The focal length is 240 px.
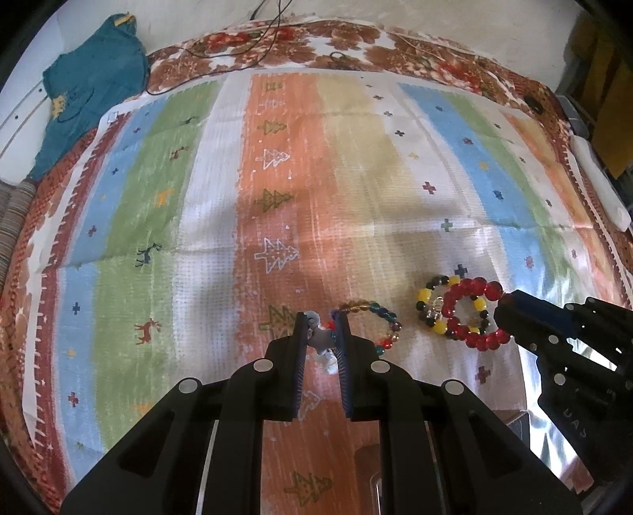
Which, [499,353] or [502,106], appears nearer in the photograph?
[499,353]

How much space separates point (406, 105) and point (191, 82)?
18.32 inches

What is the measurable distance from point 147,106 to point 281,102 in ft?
1.06

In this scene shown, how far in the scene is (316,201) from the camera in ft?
0.84

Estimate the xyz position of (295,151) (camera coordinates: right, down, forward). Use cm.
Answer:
(-3.2, -14.0, 28.8)

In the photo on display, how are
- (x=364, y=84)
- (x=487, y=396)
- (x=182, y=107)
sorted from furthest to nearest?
(x=364, y=84) → (x=182, y=107) → (x=487, y=396)

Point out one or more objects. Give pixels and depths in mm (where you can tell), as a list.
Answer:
- striped cloth [221,222]: 238 mm
- teal garment [91,95]

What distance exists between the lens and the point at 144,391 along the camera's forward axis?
158 mm

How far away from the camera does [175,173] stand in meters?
0.26

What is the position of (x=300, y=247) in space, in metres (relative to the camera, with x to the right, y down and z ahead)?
(-0.019, -0.013, 0.235)

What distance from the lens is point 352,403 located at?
62mm

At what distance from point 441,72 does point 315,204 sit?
0.63 m

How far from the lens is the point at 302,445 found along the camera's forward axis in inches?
6.09

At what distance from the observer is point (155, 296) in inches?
7.80

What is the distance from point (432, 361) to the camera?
196 millimetres

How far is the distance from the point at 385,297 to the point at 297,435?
146mm

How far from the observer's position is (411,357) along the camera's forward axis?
0.20 metres

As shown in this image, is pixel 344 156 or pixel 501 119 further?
pixel 501 119
